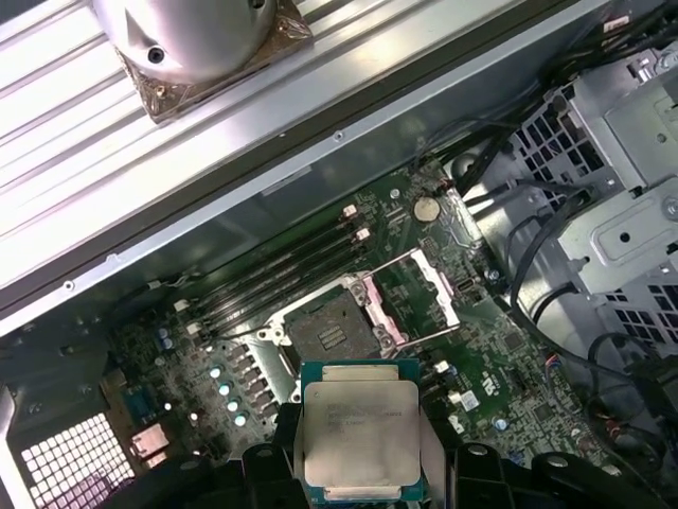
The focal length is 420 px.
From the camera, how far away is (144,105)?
0.362 meters

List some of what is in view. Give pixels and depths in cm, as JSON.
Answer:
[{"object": "cpu cover", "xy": [429, 288], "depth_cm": 33.0}]

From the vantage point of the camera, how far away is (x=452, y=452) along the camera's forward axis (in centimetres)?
11.6

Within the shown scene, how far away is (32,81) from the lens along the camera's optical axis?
1.238 ft

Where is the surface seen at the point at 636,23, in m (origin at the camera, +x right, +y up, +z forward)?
(0.170, 0.134, 0.236)

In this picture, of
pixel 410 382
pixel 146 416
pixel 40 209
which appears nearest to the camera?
pixel 410 382

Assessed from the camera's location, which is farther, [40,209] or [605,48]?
[40,209]

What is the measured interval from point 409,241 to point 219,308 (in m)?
0.159

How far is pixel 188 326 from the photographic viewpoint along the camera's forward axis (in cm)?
31.5

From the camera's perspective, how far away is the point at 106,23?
1.038 ft

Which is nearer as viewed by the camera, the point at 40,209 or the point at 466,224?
the point at 466,224

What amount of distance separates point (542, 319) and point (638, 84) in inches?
7.02

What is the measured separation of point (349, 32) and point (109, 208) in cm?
26.2

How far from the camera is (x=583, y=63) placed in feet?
0.851

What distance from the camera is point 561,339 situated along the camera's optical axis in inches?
13.31

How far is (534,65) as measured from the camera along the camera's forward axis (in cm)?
26.8

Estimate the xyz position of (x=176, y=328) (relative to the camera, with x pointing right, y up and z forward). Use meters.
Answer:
(-0.127, -0.055, 0.332)

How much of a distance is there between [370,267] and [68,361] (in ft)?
0.694
